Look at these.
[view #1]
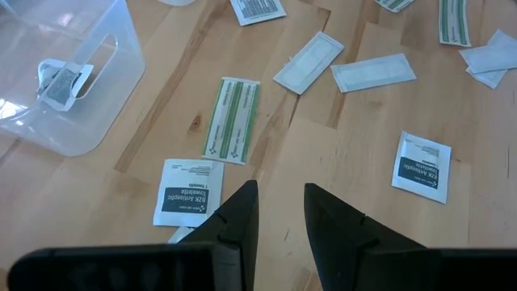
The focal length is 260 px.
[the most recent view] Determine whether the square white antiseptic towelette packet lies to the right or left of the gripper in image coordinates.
right
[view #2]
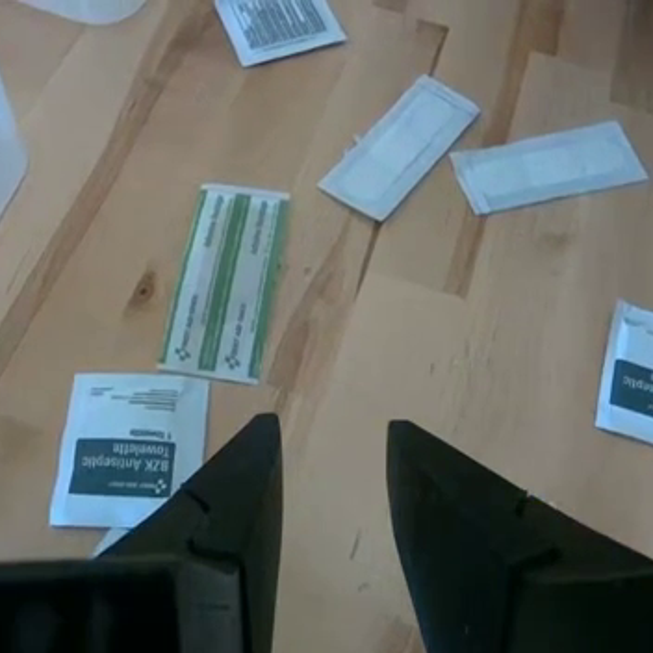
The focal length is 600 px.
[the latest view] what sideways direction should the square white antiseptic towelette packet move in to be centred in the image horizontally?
right
